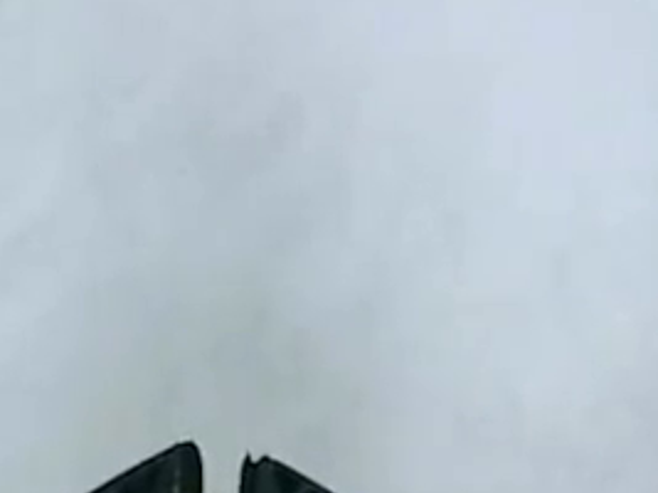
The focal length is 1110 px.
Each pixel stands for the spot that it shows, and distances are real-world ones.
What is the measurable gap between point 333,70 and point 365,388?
9.0 cm

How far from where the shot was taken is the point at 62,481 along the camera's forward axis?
0.720 feet

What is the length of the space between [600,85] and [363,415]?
0.109 meters

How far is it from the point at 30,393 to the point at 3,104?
0.264ft

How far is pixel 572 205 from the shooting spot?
262 mm

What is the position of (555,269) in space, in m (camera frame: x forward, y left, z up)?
(0.252, -0.051, -0.005)

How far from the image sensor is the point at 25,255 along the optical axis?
9.86 inches

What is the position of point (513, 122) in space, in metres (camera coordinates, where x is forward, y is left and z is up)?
(0.276, -0.044, 0.030)

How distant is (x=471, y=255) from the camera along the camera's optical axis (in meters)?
0.254

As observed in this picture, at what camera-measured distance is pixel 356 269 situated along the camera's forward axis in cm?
25.0

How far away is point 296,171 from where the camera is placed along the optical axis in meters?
0.266

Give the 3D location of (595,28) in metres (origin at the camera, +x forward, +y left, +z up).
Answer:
(0.292, -0.067, 0.054)

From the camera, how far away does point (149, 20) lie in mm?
293

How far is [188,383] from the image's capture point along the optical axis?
0.232 metres

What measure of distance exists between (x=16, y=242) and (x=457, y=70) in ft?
0.382

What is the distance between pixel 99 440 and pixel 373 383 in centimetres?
5.8

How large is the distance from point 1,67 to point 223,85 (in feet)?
0.184

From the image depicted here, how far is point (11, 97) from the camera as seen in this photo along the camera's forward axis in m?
0.277
